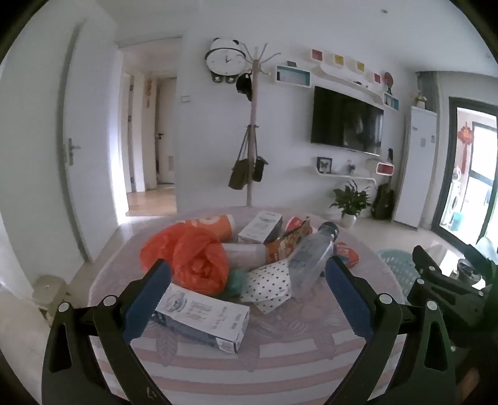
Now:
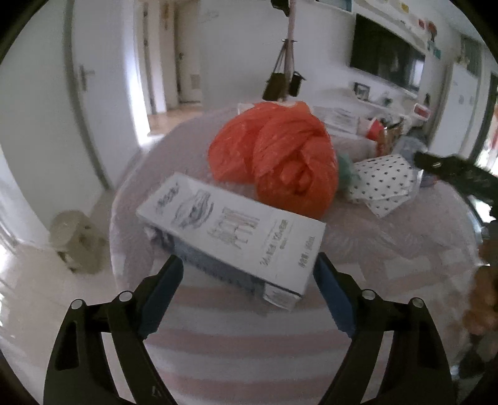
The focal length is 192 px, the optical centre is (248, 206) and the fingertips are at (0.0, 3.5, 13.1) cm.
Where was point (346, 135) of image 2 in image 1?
[247, 248]
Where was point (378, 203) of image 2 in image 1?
[263, 303]
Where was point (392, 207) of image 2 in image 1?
[277, 304]
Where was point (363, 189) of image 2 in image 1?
[251, 294]
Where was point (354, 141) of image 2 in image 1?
[252, 252]
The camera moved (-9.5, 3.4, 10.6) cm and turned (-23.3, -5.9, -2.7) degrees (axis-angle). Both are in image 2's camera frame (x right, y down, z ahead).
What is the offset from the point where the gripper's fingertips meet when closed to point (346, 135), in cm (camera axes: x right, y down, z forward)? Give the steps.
Same point in image 1: (247, 248)
Lens distortion: too large to triangulate
Estimated depth ~ 21.7 cm
Right of the camera ~ 13.1 cm
Down from the camera ~ -9.3 cm
From the fingertips = (right, down, depth) - fingertips = (13.1, -9.3, 21.7) - (0.0, 3.5, 13.1) = (13.1, -12.8, 8.6) cm
Would closing now pinch that exact spot? no
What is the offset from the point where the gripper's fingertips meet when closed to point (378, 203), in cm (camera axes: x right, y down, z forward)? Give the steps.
Same point in image 1: (263, 303)
Lens distortion: too large to triangulate
Estimated depth ~ 17.6 cm
Right of the camera ~ 14.3 cm
Down from the camera ~ -0.3 cm
From the fingertips = (right, down, depth) - fingertips = (14.3, -0.3, 17.6) - (0.0, 3.5, 13.1) = (14.3, -3.8, 4.5) cm
Would closing now pinch that exact spot? no
